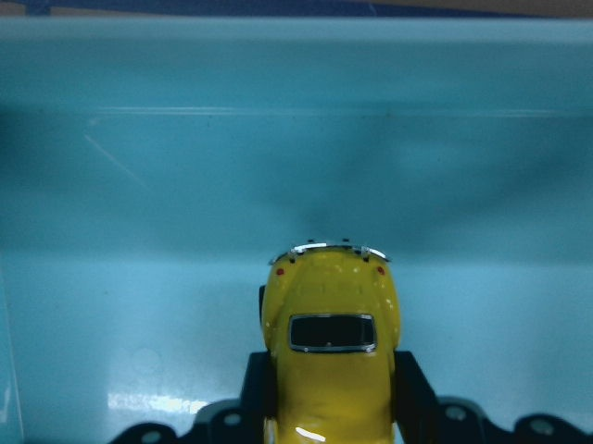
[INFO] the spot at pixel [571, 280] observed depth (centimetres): 20.0
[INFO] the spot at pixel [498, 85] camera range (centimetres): 14.5
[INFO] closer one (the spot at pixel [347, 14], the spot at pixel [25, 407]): spot at pixel [347, 14]
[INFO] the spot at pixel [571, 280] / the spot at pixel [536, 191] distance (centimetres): 4.7
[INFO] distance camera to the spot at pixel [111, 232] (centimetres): 19.9
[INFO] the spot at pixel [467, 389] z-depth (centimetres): 20.9
